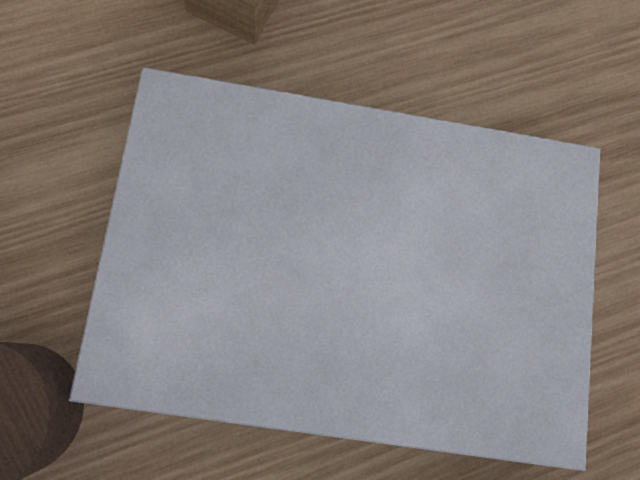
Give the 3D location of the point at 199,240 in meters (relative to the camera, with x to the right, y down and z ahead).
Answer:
(-0.050, 0.000, 0.250)

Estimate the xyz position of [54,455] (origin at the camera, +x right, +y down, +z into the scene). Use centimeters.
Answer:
(-10.7, 8.6, 24.2)

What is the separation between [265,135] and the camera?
262 mm

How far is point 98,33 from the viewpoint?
295 mm

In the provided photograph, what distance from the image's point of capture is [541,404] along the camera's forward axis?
25.1 cm

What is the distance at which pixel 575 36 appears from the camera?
323 millimetres

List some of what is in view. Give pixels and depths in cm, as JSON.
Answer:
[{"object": "box", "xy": [346, 274], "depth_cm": 25.3}]

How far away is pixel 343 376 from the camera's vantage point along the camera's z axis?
0.804 ft

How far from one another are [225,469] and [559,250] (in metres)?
0.17

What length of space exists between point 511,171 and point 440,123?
0.126 ft

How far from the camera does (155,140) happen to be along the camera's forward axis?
0.840ft

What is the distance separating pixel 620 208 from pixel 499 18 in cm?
11.7

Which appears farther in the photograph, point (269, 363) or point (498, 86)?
point (498, 86)

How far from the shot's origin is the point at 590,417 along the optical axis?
0.28 m

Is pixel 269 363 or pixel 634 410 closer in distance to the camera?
pixel 269 363

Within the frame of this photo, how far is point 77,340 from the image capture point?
26.7 centimetres

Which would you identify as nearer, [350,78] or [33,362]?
[33,362]

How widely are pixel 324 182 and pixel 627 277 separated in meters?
0.16
